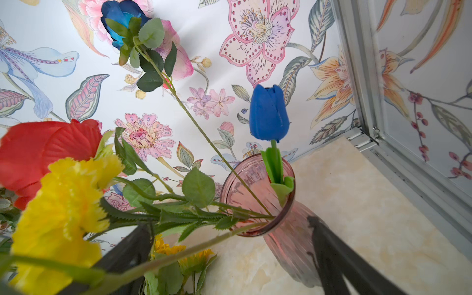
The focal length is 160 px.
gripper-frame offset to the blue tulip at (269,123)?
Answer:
right by 30 millimetres; up by 42 millimetres; forward by 60 millimetres
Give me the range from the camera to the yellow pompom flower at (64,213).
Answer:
82 millimetres
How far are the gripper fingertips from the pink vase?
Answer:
137 millimetres
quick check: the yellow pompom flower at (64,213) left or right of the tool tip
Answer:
left
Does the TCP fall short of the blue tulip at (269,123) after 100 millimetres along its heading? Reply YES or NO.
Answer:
NO
